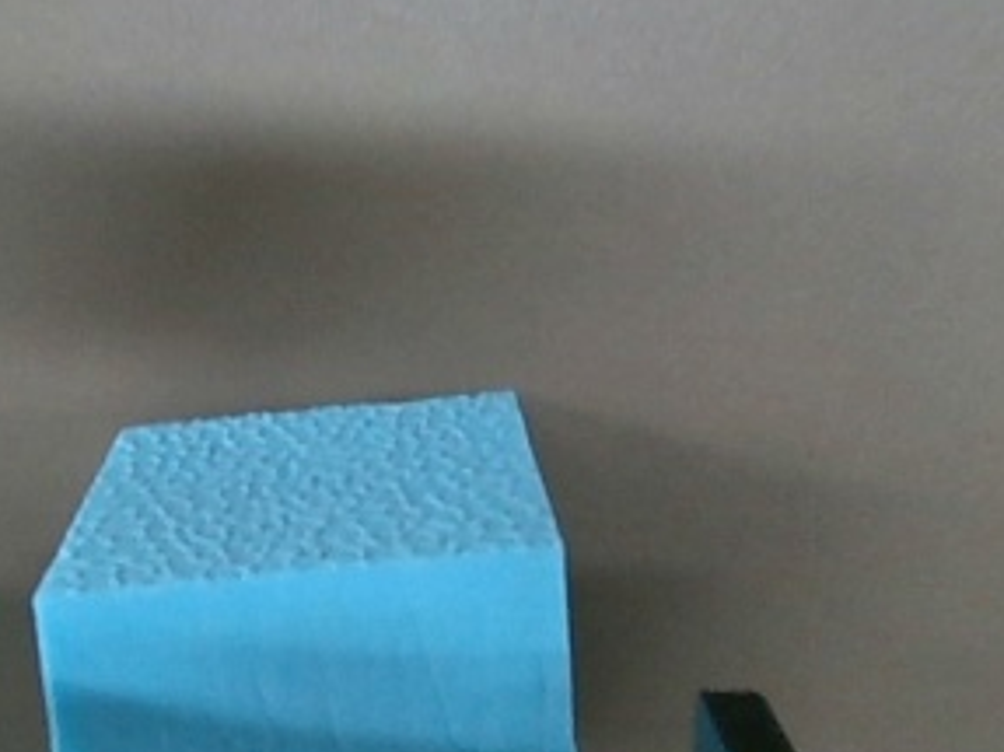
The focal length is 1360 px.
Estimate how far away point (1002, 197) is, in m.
0.199
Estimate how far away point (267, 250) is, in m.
0.200
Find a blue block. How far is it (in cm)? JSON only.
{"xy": [299, 610], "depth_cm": 15.2}
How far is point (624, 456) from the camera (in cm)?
20.6
